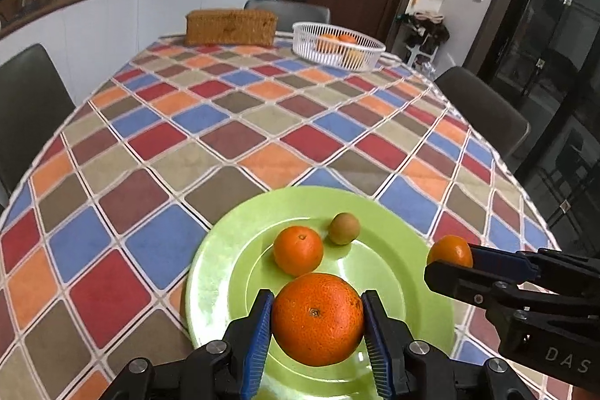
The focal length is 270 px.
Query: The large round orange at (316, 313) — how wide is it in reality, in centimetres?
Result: 3.7 cm
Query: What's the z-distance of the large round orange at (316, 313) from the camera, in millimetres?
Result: It's roughly 98 mm from the lens.
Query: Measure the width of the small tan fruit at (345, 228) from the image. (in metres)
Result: Roughly 0.030 m.
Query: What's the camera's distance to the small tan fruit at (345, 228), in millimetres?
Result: Close to 236 mm.
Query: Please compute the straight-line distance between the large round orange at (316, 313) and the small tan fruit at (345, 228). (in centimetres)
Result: My estimate is 14.4 cm.
